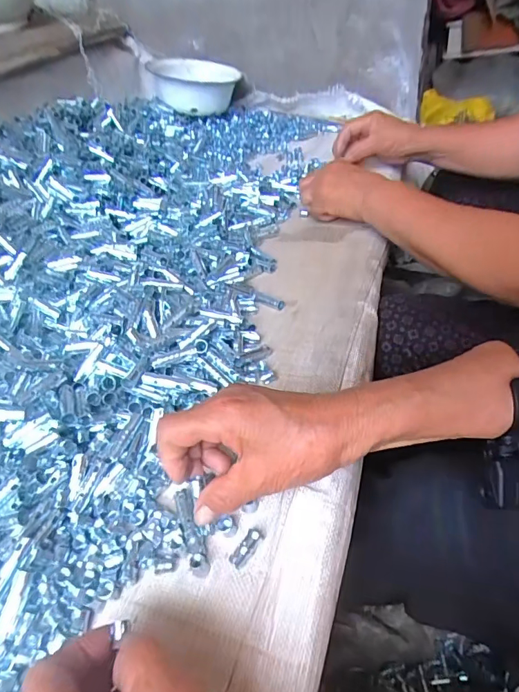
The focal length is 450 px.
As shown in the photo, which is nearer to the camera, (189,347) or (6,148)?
(189,347)

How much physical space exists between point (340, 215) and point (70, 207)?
366 mm

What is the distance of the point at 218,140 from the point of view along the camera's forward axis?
83.8 cm

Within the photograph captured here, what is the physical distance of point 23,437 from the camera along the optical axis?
33.4 centimetres

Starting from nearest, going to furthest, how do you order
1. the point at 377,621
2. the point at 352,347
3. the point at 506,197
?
the point at 352,347
the point at 377,621
the point at 506,197

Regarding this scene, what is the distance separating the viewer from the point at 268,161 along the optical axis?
2.651 ft

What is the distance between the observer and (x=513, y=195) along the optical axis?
70.4 centimetres

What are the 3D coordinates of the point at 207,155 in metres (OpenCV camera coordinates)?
(-0.090, -0.331, 0.789)

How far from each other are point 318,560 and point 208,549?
0.073m

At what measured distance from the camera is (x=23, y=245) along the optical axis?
0.571 meters

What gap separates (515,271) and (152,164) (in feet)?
1.938

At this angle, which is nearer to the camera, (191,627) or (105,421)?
(191,627)

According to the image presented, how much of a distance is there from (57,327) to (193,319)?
0.176 m

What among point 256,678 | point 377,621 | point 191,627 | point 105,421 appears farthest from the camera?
point 377,621

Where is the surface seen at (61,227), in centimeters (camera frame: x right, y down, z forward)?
(-26.7, -16.0, 61.1)

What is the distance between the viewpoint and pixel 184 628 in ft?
0.862

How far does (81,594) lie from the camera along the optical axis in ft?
0.910

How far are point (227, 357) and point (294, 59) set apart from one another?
2.695ft

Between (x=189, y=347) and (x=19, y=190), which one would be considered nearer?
(x=189, y=347)

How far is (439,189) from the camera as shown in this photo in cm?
70.8

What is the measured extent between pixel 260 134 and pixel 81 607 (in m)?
0.832

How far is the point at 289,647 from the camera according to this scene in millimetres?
243

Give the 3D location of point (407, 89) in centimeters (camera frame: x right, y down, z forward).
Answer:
(28.2, -48.7, 85.7)
